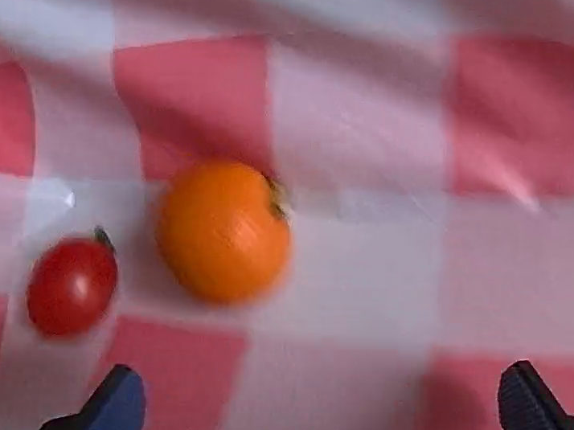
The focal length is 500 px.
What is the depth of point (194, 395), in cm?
14.6
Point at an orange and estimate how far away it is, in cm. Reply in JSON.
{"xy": [220, 226], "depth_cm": 13.8}
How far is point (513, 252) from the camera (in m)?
0.148
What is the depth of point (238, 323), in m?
0.159
